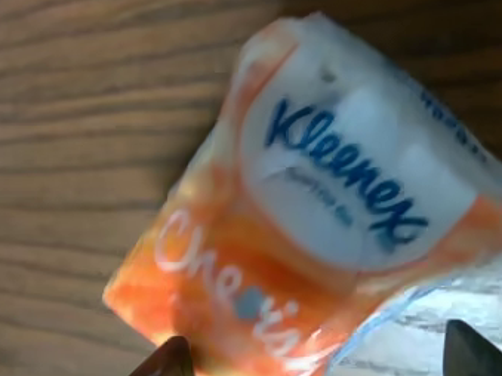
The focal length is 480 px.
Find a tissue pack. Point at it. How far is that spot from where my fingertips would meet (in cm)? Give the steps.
Where the fingertips would meet: pixel (304, 371), depth ~ 9.5 cm
Tissue pack: pixel (310, 228), depth ~ 8.0 cm
Ahead = object depth - fingertip depth = 8.0 - 9.5 = -1.5 cm
Right of the fingertips ~ 0.1 cm
Down from the fingertips ~ -2.9 cm
Total distance = sqrt(ahead**2 + right**2 + down**2) = sqrt((-1.5)**2 + 0.1**2 + (-2.9)**2) = 3.3 cm
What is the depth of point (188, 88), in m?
0.11
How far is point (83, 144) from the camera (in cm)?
12.4
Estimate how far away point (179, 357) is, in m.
0.09
